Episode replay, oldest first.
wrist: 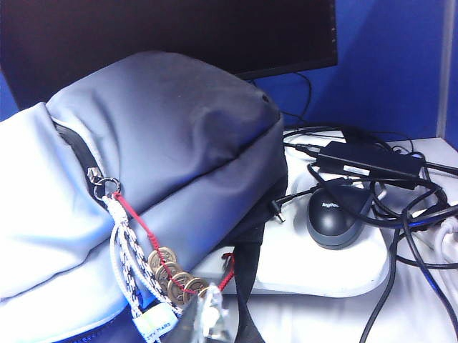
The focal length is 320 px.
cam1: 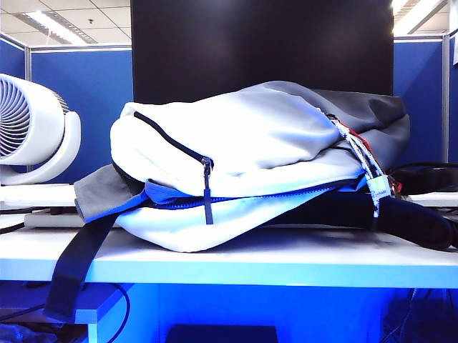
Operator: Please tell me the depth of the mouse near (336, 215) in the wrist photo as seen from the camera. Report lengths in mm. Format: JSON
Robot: {"answer_mm": 326}
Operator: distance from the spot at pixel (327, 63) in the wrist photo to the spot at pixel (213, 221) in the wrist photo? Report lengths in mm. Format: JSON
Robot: {"answer_mm": 344}
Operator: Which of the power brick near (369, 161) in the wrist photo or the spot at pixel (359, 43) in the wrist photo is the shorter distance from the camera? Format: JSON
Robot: {"answer": "power brick near (369, 161) in the wrist photo"}
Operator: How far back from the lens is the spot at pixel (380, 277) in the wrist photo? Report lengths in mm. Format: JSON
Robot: {"answer_mm": 290}
